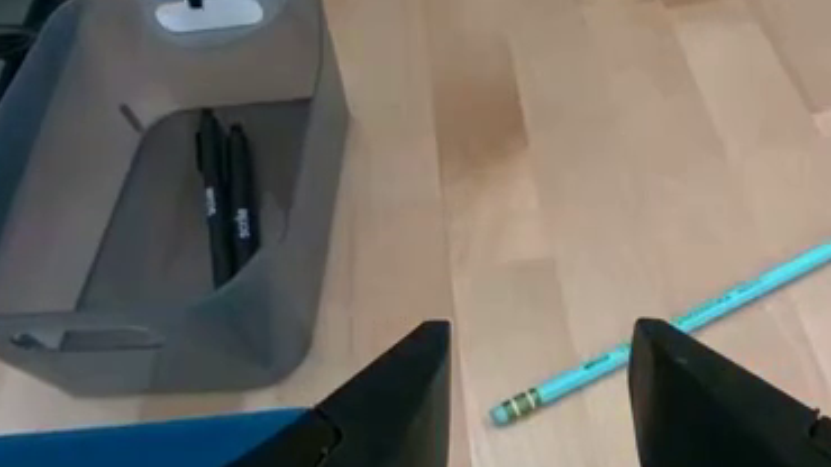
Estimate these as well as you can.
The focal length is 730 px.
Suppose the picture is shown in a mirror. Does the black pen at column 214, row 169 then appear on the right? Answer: yes
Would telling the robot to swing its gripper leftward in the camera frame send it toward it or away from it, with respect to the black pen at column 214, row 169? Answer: toward it
